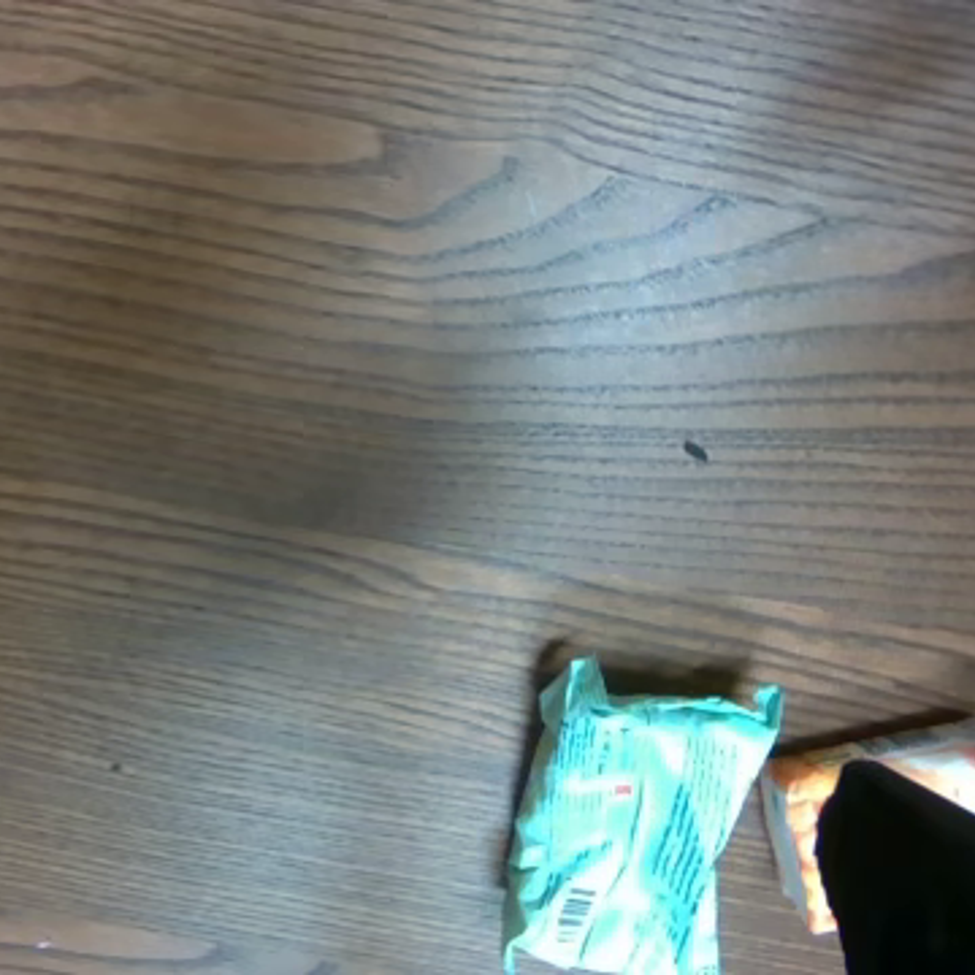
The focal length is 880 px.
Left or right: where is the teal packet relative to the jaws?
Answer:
Right.
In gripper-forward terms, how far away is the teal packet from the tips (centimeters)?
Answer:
13.4 centimetres.
